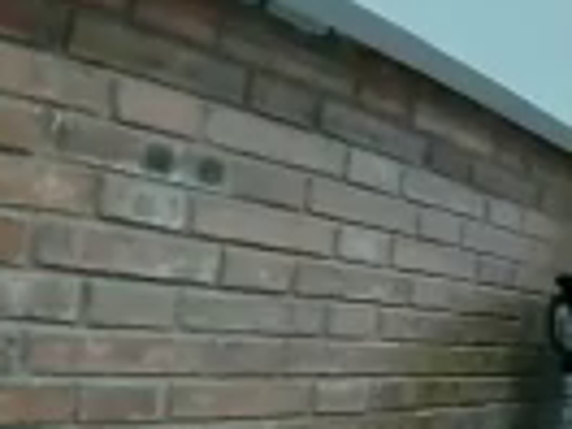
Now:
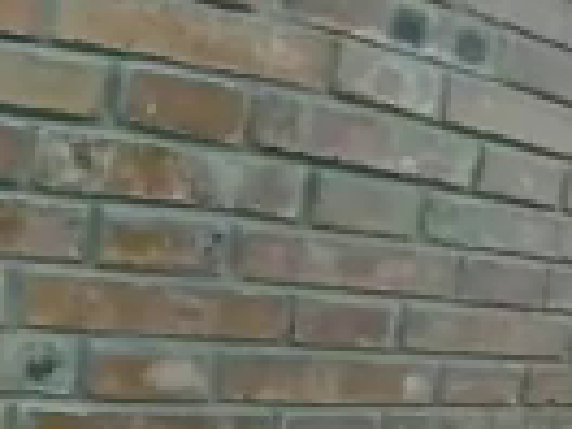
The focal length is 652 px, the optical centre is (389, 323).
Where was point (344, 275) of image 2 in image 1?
[117, 363]
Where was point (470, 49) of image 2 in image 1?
[209, 173]
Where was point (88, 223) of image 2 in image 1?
out of view
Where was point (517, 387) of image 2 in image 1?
out of view
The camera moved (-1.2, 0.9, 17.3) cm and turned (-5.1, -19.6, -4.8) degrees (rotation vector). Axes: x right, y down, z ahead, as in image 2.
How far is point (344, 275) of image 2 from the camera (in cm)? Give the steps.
In image 1: (117, 363)
Lens distortion: too large to triangulate
Depth by eye ≈ 61.4 cm
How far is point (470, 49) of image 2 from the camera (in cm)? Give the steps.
In image 1: (209, 173)
Lens distortion: too large to triangulate
Depth by eye ≈ 61.1 cm
